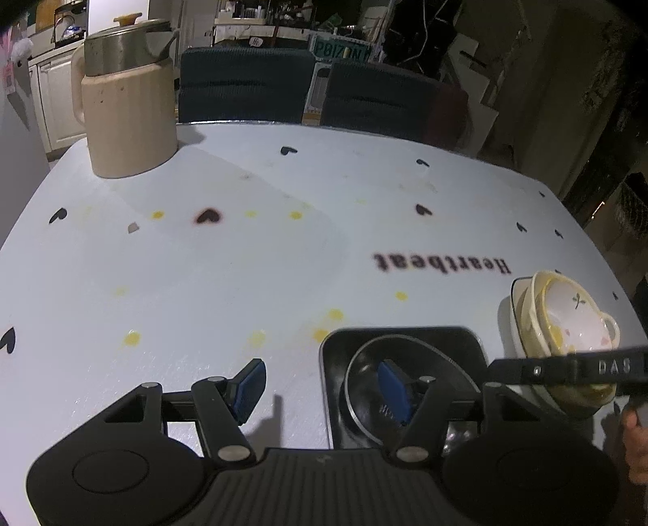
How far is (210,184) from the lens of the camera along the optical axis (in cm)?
34.5

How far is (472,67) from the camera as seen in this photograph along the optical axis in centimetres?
148.4

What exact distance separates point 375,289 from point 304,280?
0.070 m

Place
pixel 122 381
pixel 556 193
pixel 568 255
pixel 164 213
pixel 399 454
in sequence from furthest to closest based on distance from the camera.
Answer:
pixel 556 193 → pixel 568 255 → pixel 164 213 → pixel 122 381 → pixel 399 454

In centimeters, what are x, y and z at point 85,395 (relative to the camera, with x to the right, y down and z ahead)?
(-18.6, 7.8, 17.2)

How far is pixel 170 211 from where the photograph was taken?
30.5 centimetres

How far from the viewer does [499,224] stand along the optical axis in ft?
1.453

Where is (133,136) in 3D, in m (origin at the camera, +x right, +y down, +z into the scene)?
(-0.245, -0.206, 0.293)

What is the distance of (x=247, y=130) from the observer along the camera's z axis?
1.486 feet

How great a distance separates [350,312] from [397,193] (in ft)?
0.764

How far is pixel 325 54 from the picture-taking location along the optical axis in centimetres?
141.6

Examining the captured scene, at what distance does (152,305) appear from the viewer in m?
0.234

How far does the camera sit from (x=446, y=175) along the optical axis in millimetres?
501

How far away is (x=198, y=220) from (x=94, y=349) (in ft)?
0.576

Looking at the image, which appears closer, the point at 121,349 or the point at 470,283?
the point at 121,349

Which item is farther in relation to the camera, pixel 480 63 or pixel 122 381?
pixel 480 63

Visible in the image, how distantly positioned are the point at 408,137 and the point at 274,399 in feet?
3.234
